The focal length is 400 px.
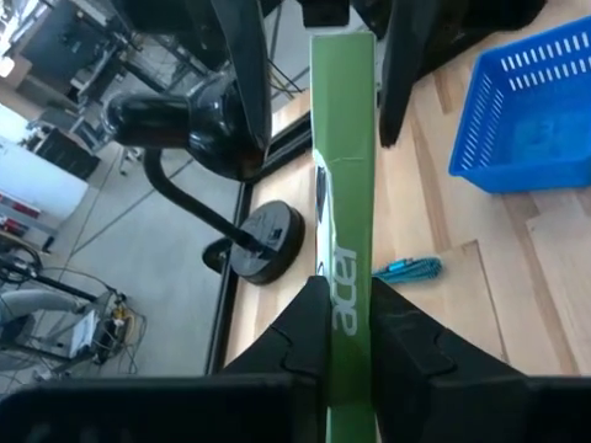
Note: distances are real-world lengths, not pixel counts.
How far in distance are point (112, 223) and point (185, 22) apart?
4614 millimetres

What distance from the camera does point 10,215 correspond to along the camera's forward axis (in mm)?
5024

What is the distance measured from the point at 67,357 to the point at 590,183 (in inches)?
139.93

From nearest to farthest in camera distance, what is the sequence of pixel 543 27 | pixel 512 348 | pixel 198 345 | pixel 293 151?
pixel 512 348 < pixel 543 27 < pixel 293 151 < pixel 198 345

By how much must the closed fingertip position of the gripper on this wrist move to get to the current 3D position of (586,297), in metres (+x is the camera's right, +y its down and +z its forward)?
(0.196, 0.035, 0.169)

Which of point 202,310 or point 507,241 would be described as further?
point 202,310

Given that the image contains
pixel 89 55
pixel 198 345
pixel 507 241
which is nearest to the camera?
pixel 507 241

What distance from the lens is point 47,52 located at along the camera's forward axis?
135.84 inches

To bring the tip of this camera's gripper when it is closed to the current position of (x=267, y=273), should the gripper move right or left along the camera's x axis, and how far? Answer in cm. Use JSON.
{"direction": "left", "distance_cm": 5.1}

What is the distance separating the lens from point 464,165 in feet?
1.18

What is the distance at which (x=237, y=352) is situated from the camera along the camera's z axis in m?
0.53

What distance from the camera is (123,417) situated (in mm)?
36

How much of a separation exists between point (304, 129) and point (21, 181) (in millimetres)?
5474

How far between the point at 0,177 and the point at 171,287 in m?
3.57

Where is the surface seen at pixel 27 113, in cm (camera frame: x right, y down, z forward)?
(-313.2, -126.0, 474.6)

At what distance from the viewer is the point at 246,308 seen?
558 mm

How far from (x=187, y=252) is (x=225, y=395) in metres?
2.88

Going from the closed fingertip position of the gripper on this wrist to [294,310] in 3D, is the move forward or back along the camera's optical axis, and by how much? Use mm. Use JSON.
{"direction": "back", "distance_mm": 26}

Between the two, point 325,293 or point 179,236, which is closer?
point 325,293

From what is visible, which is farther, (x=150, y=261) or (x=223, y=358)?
(x=150, y=261)

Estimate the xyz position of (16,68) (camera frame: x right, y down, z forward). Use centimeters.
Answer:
(-312.0, -171.5, 454.7)

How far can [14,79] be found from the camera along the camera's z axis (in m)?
4.58

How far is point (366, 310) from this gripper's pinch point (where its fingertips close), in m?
0.03

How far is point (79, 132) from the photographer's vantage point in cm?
497.1

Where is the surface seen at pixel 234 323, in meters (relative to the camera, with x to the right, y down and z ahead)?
(-0.085, 0.142, 0.559)

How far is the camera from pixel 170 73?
4303 millimetres
